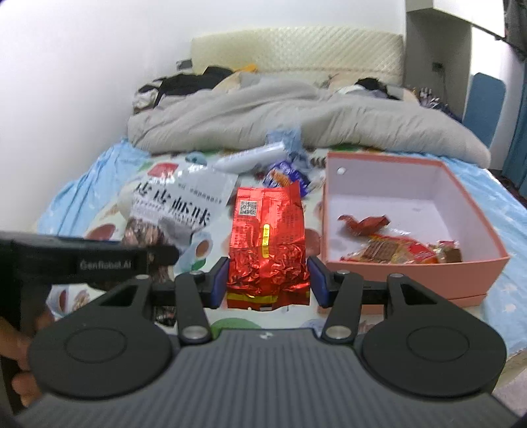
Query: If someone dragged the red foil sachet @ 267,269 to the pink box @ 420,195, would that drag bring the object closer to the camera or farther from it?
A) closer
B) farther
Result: B) farther
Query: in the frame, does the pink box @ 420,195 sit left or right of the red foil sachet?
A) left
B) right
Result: B) right
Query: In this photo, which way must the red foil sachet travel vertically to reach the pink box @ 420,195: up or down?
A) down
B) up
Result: B) up
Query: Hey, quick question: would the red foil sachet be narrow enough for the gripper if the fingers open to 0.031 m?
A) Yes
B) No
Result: B) No
